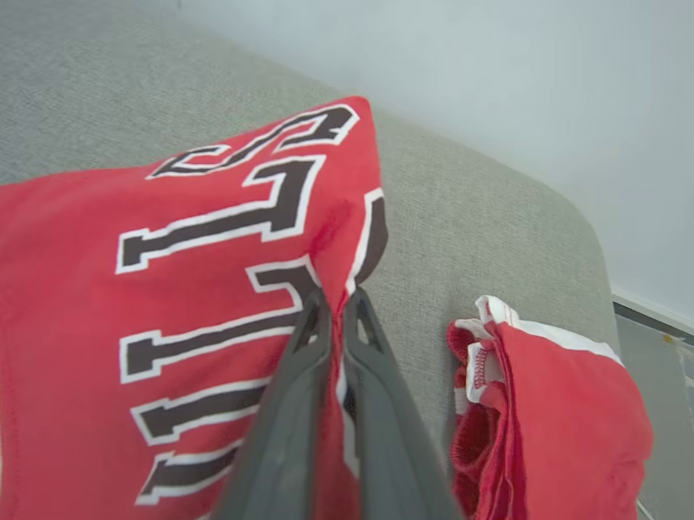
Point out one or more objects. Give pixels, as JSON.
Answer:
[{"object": "garment", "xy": [98, 289]}]

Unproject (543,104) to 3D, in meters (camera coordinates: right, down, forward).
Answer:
(0.242, -0.192, 0.460)

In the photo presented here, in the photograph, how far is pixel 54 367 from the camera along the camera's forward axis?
139 millimetres

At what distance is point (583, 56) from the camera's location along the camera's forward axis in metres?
0.408

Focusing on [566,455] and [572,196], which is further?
[572,196]

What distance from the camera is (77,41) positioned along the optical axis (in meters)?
0.258

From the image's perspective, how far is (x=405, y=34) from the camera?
0.430m

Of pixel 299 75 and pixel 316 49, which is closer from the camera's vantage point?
pixel 299 75

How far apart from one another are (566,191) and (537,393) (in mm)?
472

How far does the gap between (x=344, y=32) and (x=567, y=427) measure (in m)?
0.453

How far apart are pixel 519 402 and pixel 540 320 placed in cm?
13.7

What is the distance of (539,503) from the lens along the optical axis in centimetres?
15.9

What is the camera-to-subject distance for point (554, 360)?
205 mm

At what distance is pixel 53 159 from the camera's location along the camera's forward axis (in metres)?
0.210

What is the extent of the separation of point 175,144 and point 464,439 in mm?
253

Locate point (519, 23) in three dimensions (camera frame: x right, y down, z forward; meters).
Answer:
(0.183, -0.250, 0.397)

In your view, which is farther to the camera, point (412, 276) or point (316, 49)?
point (316, 49)

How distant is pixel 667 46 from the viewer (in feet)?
1.253
